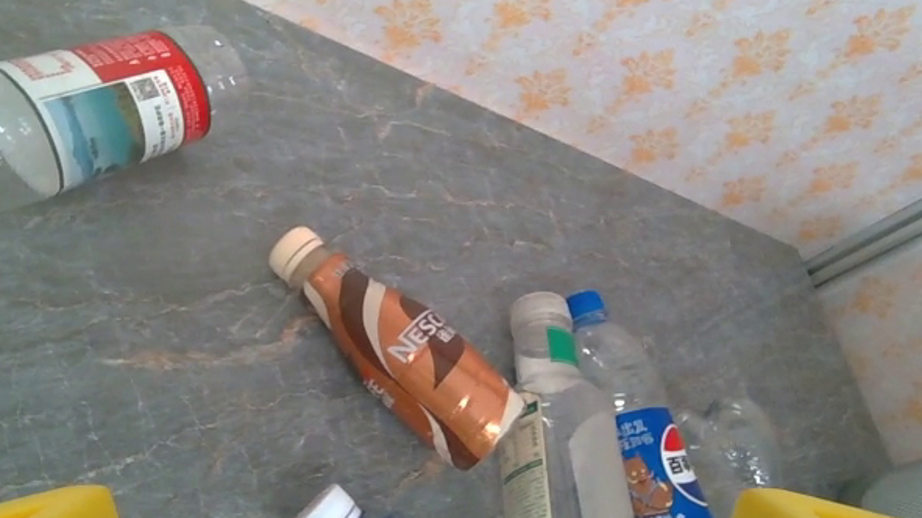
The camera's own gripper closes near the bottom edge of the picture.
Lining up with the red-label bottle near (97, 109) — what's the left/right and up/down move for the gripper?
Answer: 15.8 cm to the left, 2.2 cm up.
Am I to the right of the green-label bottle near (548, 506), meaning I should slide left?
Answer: No.
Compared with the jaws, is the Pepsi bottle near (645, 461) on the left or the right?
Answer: Right.
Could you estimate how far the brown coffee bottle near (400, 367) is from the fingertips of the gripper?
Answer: 22.7 cm.
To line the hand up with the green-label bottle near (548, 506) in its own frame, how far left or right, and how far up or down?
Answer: 6.5 cm to the right, 16.6 cm down.
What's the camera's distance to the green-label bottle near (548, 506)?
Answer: 31.6 cm.
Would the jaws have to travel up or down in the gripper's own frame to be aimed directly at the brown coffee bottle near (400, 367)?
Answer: Down.
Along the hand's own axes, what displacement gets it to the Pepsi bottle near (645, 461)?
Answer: 13.6 cm to the right, 18.5 cm down, 22.4 cm forward.
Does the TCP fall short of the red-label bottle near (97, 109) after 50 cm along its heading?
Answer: No.
